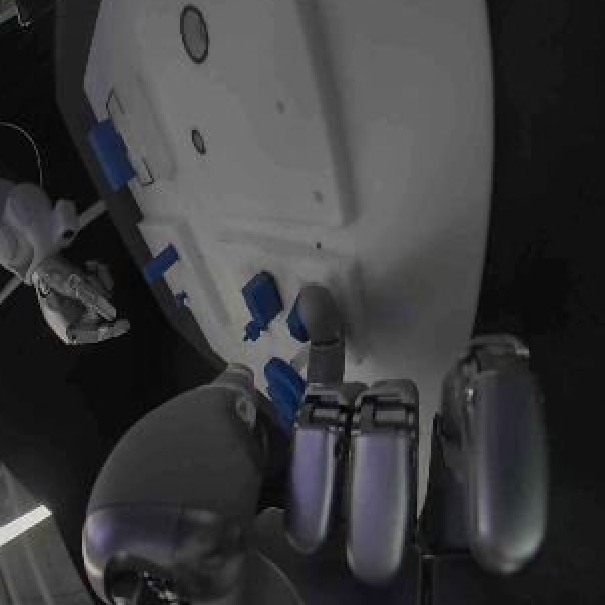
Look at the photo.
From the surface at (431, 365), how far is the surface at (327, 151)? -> 0.087 m
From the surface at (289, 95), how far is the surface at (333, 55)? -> 0.019 m
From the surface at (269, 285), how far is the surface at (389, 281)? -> 0.074 m
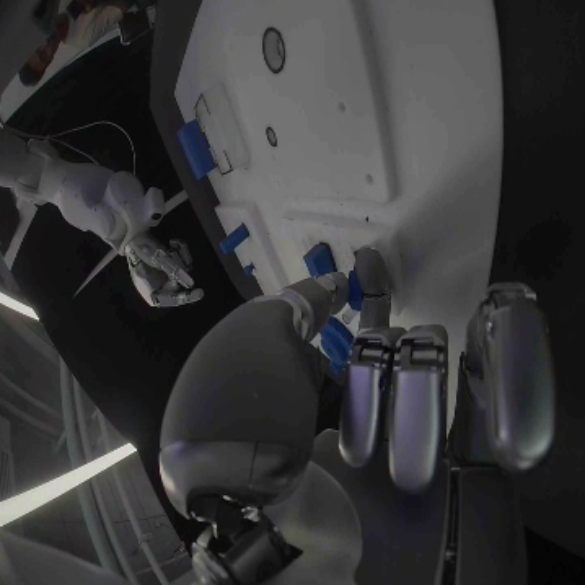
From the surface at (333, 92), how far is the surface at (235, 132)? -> 0.133 m
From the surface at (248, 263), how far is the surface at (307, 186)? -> 0.235 m
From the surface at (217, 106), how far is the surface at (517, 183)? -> 0.222 m
